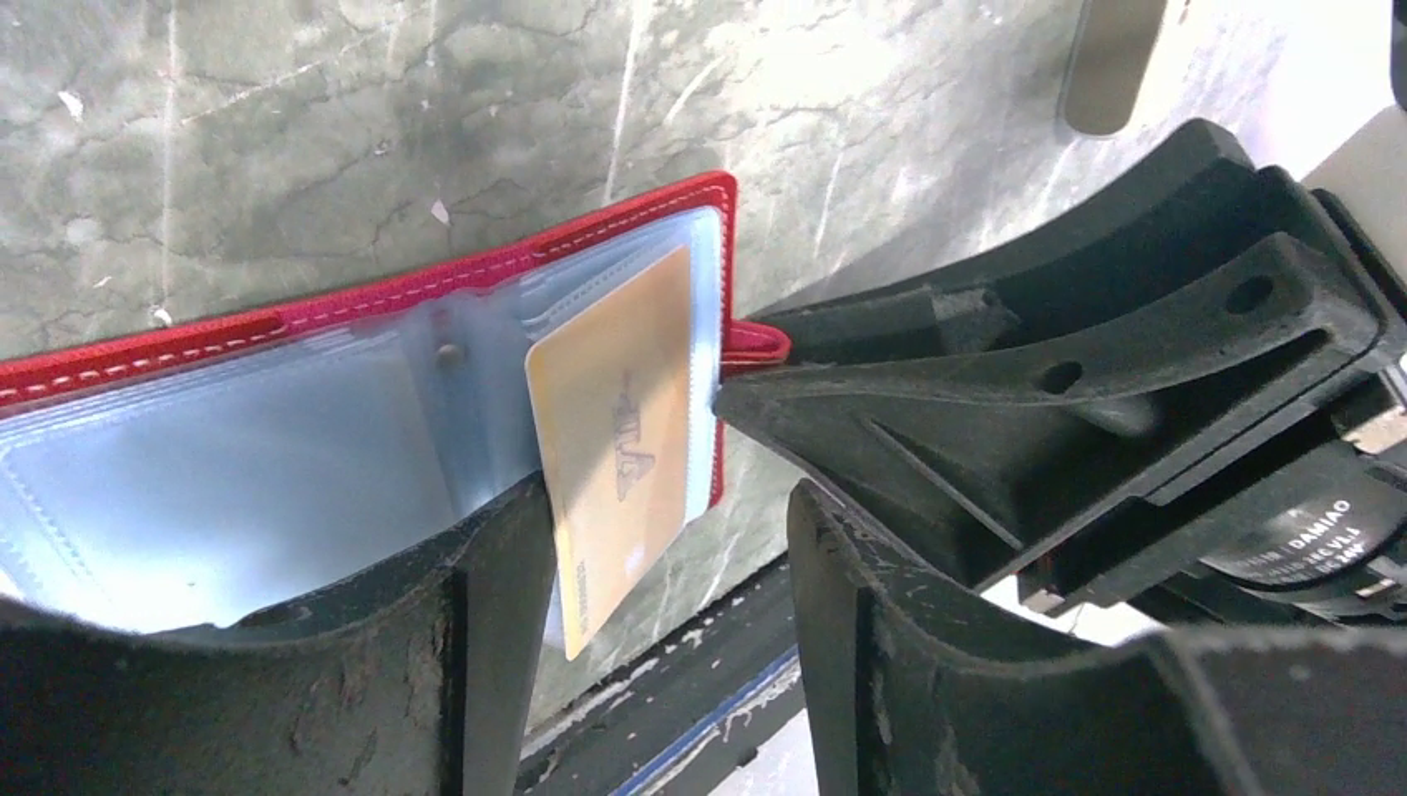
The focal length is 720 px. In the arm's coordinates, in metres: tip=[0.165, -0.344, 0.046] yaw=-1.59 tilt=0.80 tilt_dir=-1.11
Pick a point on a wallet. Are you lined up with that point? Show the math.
Wallet: pixel (246, 448)
Going straight down, the gripper lands at: (628, 455)
Error right in the picture ≈ -0.067 m
Error up in the picture ≈ 0.026 m
Picture right, in the arm's axes = (cos(yaw), sin(yaw)) = (cos(-1.59), sin(-1.59)) = (-0.019, -1.000)
Picture up, in the arm's axes = (-sin(yaw), cos(yaw)) = (1.000, -0.019)
Move = error right * picture right + error up * picture up = -0.067 * (-0.019, -1.000) + 0.026 * (1.000, -0.019) = (0.027, 0.067) m
Goal = tip + move = (0.165, -0.344) + (0.027, 0.067) = (0.192, -0.277) m
Length of the move = sqrt(0.027^2 + 0.067^2) = 0.072 m
Lined up (within 0.02 m)? 0.072 >= 0.02, so no
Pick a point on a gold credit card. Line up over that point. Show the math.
Gold credit card: pixel (608, 365)
Going straight down, the gripper lands at: (628, 455)
Error right in the picture ≈ -0.004 m
Error up in the picture ≈ 0.025 m
Picture right, in the arm's axes = (cos(yaw), sin(yaw)) = (cos(-1.59), sin(-1.59)) = (-0.019, -1.000)
Picture up, in the arm's axes = (-sin(yaw), cos(yaw)) = (1.000, -0.019)
Move = error right * picture right + error up * picture up = -0.004 * (-0.019, -1.000) + 0.025 * (1.000, -0.019) = (0.025, 0.004) m
Goal = tip + move = (0.165, -0.344) + (0.025, 0.004) = (0.190, -0.340) m
Length of the move = sqrt(0.025^2 + 0.004^2) = 0.025 m
Lined up before moving (within 0.02 m)? 0.025 >= 0.02, so no
